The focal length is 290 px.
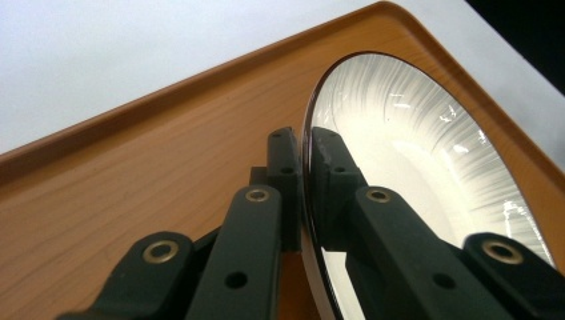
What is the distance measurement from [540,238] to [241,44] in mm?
208

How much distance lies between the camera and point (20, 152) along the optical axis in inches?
3.82

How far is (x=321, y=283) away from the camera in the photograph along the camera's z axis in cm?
8.0

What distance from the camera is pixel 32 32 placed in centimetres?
12.8

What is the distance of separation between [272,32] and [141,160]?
126mm

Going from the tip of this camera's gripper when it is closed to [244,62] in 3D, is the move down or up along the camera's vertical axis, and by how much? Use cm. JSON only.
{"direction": "up", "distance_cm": 4.9}

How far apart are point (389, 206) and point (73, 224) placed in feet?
0.35

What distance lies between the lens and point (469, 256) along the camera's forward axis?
6.1 cm

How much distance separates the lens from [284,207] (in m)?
0.09

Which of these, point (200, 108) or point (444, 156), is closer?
point (200, 108)

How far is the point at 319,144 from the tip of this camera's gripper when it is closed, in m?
0.01

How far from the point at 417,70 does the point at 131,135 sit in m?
0.17

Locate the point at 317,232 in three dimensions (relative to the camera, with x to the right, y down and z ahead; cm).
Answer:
(1.1, 2.2, 8.7)

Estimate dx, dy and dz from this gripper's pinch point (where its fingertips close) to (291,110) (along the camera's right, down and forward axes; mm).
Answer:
(0, -24, 60)

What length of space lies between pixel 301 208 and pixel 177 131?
0.246 feet

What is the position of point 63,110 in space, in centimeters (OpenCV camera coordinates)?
(-9.1, -2.1, 11.9)

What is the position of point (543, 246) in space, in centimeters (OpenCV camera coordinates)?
(14.7, 4.8, 16.2)

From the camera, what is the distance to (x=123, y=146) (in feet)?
0.39

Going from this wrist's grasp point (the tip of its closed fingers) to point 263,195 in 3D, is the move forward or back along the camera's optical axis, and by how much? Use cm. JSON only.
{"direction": "back", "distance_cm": 2.9}

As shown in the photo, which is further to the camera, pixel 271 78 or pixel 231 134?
pixel 271 78

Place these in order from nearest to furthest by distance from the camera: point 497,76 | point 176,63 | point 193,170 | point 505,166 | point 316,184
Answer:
point 316,184, point 193,170, point 176,63, point 505,166, point 497,76

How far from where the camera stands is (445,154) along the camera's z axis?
19.0 centimetres

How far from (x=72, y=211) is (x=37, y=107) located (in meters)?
0.05

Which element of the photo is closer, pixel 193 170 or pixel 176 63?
pixel 193 170

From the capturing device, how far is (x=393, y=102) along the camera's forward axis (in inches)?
7.27

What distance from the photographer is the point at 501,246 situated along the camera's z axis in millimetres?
62

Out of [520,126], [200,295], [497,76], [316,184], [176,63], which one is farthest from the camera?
[497,76]
